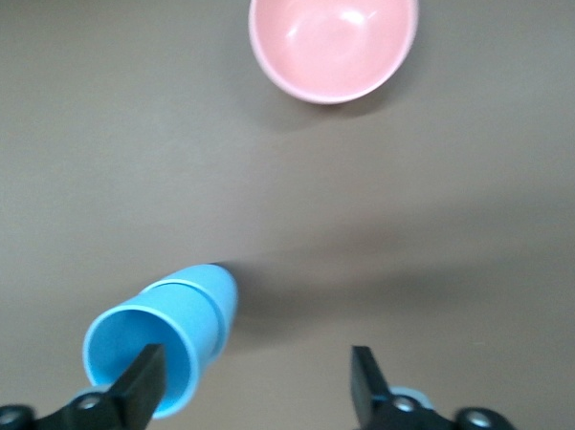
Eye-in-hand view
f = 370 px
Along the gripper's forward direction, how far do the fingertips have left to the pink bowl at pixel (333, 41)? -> approx. 207 mm
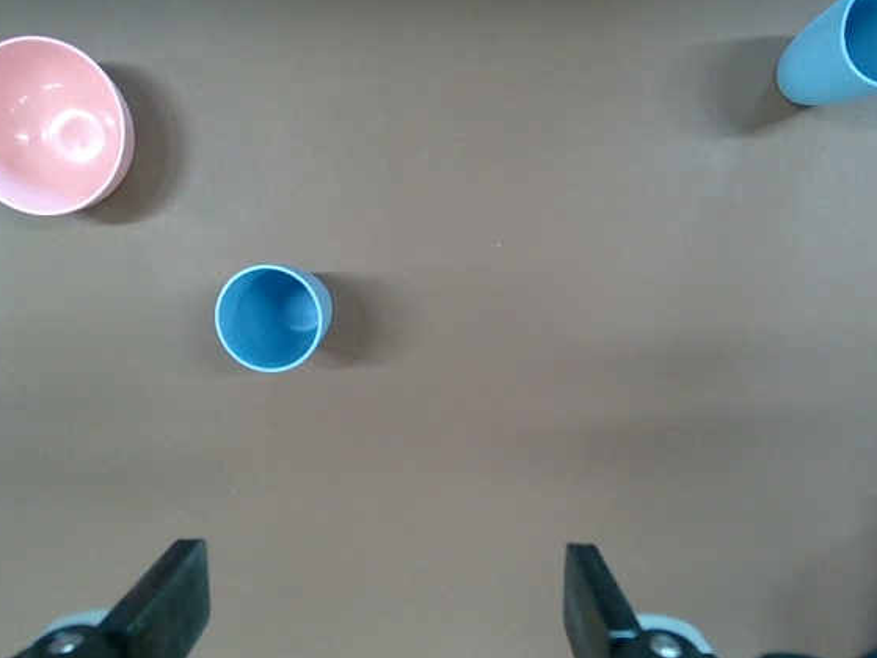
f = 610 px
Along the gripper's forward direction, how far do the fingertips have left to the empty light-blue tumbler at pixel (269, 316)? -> approx. 371 mm
